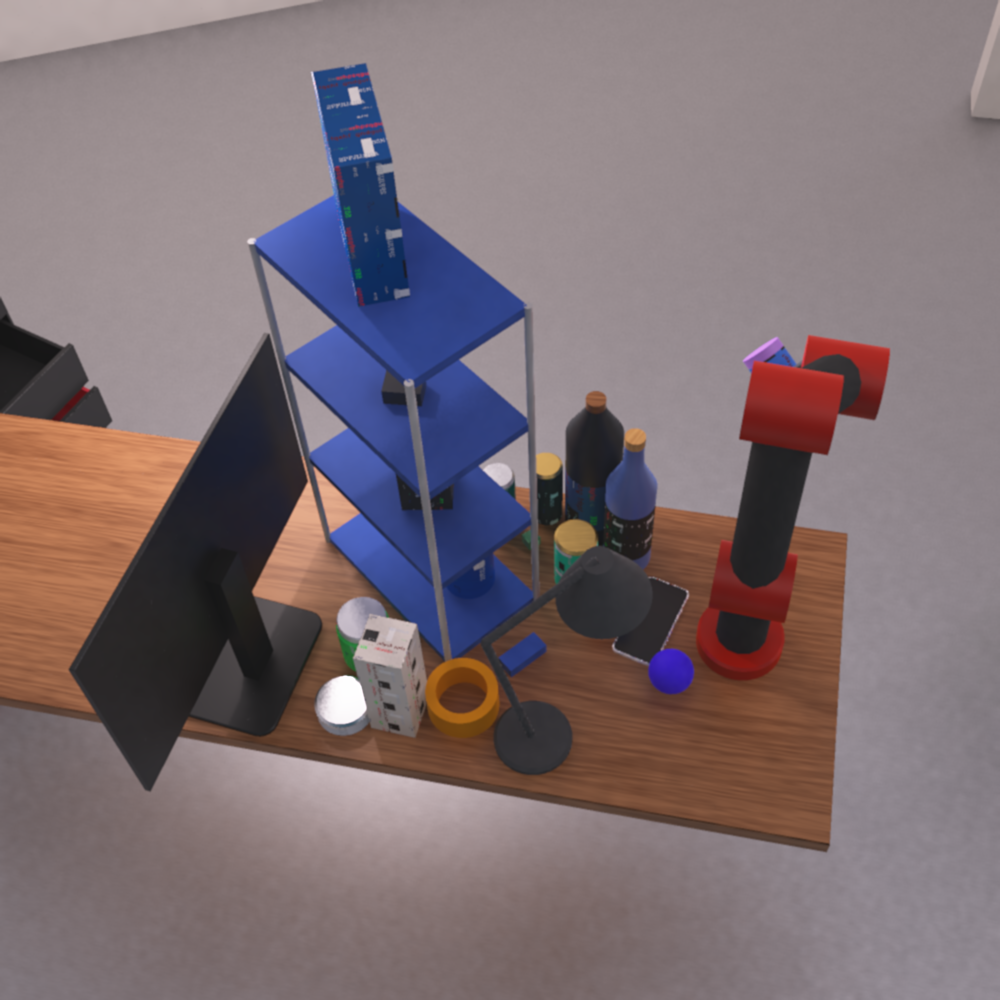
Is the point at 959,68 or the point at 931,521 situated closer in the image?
the point at 931,521

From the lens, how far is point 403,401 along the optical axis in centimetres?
168.3

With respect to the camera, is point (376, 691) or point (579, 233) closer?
point (376, 691)

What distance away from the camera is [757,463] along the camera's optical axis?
1606 mm

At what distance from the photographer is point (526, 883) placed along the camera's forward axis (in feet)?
8.23

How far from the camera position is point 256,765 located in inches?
105.41

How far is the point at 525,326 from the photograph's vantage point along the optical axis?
151.6 cm

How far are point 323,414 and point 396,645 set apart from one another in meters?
1.58

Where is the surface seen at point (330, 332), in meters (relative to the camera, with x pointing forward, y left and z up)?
(1.772, 0.234, 0.231)

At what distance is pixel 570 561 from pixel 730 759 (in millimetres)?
371

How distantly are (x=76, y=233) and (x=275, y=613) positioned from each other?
2.09 metres

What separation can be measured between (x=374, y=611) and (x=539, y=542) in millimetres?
321

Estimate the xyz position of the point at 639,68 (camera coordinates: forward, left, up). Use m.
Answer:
(4.025, -0.437, 1.351)

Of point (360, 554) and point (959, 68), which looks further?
point (959, 68)

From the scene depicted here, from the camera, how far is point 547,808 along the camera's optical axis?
2598mm

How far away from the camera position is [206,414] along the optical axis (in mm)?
3251

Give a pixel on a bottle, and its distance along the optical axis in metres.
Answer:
[591, 460], 1.896 metres

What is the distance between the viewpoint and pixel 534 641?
6.400 feet
